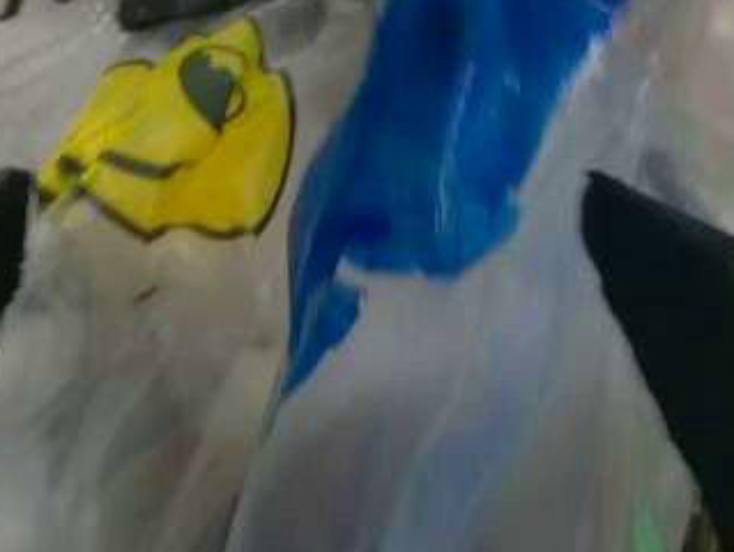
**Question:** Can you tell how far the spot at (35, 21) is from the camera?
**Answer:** 17.9 centimetres.

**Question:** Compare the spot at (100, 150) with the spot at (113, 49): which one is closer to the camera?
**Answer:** The spot at (100, 150).

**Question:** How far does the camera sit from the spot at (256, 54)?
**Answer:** 18.2 centimetres.

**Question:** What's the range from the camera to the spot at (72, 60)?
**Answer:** 19.1 centimetres.

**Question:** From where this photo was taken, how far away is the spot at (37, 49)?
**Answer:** 18.2 centimetres.

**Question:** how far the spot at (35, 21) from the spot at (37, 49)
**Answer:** 0.5 centimetres.

